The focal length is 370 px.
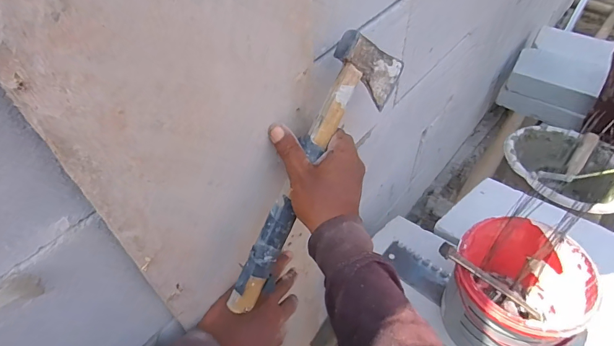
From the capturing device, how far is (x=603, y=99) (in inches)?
39.14

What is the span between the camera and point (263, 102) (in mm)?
346

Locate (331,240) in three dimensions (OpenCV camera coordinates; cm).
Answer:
(2.2, 6.1, 32.9)

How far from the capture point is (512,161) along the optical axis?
0.94 meters

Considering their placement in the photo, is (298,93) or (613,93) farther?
(613,93)

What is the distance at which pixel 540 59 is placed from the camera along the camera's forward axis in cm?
124.5

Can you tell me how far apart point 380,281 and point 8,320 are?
0.910 ft

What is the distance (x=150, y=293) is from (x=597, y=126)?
1192mm

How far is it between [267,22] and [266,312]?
331 mm

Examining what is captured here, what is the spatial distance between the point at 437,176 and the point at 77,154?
1202 millimetres

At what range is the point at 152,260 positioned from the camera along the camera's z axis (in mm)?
322

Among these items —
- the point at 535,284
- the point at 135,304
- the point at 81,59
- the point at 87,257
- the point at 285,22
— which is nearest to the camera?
the point at 81,59

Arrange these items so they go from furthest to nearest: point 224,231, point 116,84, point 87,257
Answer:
point 224,231
point 87,257
point 116,84

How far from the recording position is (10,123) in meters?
0.21

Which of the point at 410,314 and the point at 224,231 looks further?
the point at 224,231

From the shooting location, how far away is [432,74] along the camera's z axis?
732 millimetres

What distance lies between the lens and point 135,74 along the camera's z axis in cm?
22.9

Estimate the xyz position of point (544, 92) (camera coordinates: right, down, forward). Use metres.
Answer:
(0.738, -0.249, 1.141)

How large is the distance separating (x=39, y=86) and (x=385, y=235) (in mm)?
693

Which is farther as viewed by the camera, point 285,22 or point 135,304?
point 135,304

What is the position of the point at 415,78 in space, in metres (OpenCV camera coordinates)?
(0.196, -0.172, 0.668)

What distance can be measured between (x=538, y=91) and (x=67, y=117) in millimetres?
1301

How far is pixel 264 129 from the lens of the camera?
0.37 m
